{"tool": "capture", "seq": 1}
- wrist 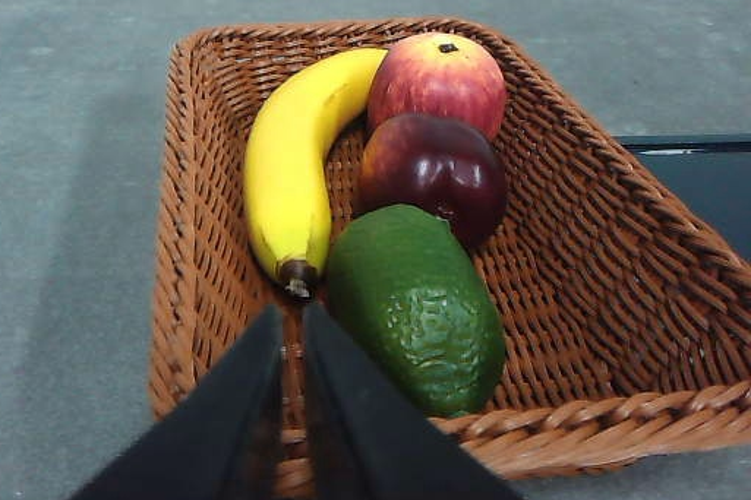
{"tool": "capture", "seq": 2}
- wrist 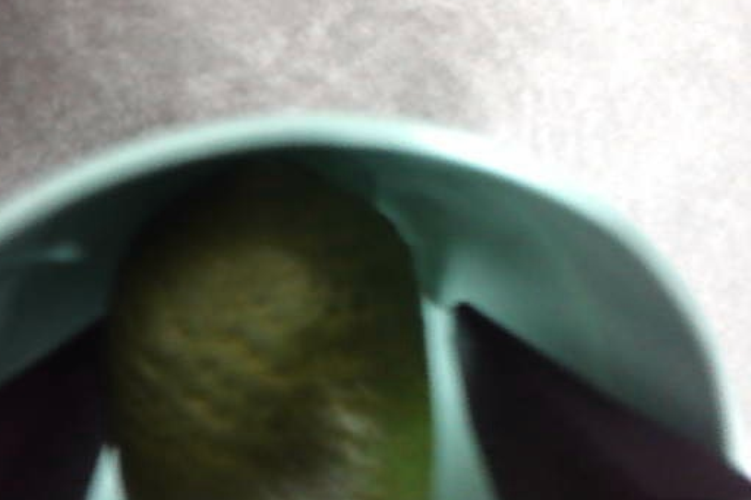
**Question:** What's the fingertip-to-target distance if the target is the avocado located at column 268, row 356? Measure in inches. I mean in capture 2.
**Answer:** 1.6 inches

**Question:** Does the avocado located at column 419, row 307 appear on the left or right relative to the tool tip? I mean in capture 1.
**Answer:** Right

